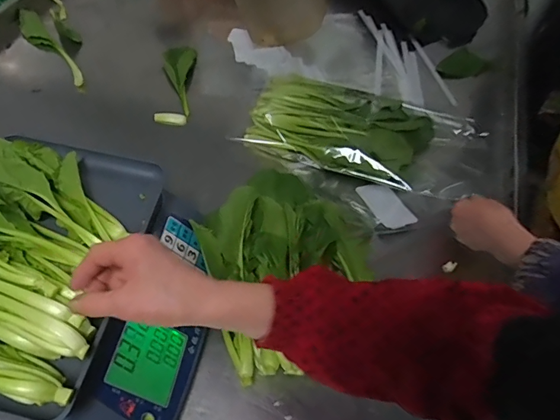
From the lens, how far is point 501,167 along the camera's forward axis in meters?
0.822

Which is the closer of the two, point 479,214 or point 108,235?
point 108,235

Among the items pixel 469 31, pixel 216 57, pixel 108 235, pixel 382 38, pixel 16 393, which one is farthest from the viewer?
pixel 469 31

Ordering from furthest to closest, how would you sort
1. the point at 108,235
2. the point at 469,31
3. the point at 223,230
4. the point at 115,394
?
1. the point at 469,31
2. the point at 223,230
3. the point at 108,235
4. the point at 115,394

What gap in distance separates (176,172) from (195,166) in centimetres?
4.2

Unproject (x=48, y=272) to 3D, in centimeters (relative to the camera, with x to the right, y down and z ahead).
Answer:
(-24.3, 6.5, 41.2)

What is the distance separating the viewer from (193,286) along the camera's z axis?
33.4cm

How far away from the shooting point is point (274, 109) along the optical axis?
0.787 meters

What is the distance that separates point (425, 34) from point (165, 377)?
0.974 metres

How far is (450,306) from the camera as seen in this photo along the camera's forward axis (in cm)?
33.4

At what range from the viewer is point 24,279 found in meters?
0.386

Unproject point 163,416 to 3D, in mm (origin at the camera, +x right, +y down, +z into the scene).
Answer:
(-132, 233, 451)

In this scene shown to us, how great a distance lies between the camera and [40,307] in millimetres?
374

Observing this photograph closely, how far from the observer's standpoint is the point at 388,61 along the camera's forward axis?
100.0 cm

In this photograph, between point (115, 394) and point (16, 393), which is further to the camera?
point (115, 394)

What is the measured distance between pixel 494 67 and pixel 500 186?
1.097 ft

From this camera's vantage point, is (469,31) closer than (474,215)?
No

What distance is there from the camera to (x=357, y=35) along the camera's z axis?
106.4 centimetres

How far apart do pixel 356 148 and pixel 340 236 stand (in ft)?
0.625

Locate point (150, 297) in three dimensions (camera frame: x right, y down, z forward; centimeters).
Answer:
(-10.4, 6.9, 32.2)

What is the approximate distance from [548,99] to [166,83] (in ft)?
2.600

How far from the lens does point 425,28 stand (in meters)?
1.089

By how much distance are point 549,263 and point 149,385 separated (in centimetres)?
45.3
